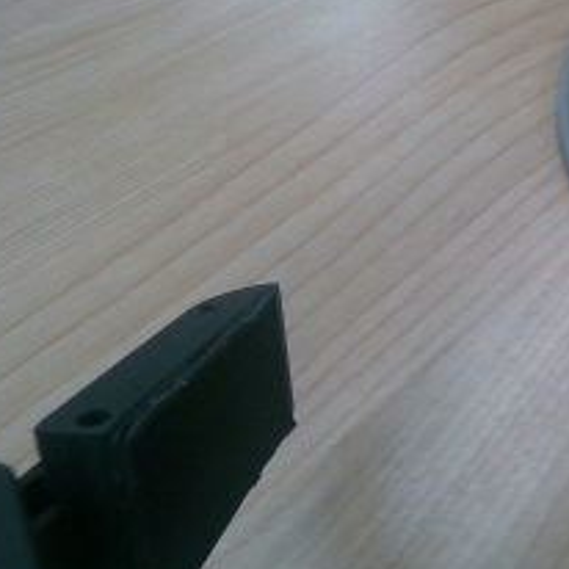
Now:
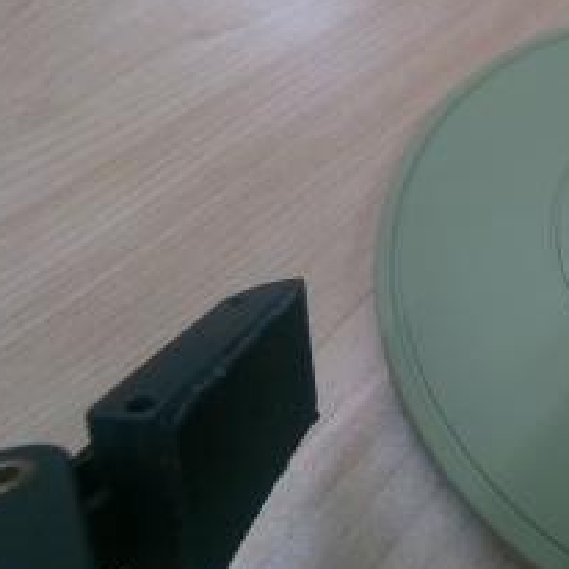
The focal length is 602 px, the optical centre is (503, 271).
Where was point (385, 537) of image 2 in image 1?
[429, 167]
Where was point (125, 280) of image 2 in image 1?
[249, 30]
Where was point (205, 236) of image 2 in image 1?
[306, 6]
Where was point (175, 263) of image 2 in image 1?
[284, 21]
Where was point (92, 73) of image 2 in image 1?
out of view
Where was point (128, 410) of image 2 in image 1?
on the gripper
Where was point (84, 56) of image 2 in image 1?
out of view
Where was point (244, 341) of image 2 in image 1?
on the gripper
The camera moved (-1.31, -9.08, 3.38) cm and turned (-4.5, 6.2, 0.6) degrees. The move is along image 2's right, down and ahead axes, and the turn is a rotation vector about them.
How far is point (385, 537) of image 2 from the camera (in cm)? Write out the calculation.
Match in image 1: (429, 167)
Lens distortion: small
Without the rotation = (429, 167) rotated by (4.5, -6.2, -0.6) degrees = (358, 116)
Parallax in y = 116 - 537 = -421 px
Pixels from centre = 116 - 271 = -155 px
Depth = (focal length * move down - pixels from centre * move ahead) / parallax = (602 * (-9.08) - (-155) * 3.38) / (-421) = (-5466.16 - (-523.9)) / (-421) = -4942.26 / (-421) = 11.7 cm
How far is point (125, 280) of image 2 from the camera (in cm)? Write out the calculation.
Match in image 1: (249, 30)
Lens distortion: small
Without the rotation = (249, 30) rotated by (4.5, -6.2, -0.6) degrees = (154, -39)
Parallax in y = -39 - 280 = -319 px
Pixels from centre = -39 - 271 = -310 px
Depth = (focal length * move down - pixels from centre * move ahead) / parallax = (602 * (-9.08) - (-310) * 3.38) / (-319) = (-5466.16 - (-1047.8)) / (-319) = -4418.36 / (-319) = 13.9 cm
